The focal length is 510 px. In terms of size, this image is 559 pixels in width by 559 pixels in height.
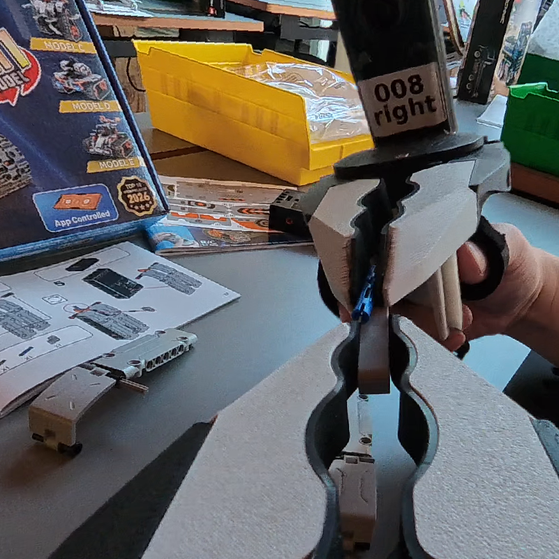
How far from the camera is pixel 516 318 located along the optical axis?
0.950 ft

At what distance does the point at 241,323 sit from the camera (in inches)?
15.37

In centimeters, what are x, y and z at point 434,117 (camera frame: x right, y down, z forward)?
(8.3, -8.0, 27.0)

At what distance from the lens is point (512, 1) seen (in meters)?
1.197

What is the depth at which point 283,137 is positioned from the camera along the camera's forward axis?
2.134 ft

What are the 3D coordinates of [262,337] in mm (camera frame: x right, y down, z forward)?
(-7, 45, 377)

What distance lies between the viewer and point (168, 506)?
79mm

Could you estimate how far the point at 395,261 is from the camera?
5.84 inches

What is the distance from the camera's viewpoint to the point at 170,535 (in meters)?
0.073

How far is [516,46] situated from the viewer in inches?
52.26

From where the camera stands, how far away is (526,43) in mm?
1412

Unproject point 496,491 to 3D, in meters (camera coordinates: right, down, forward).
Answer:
(0.034, 0.033, 0.071)
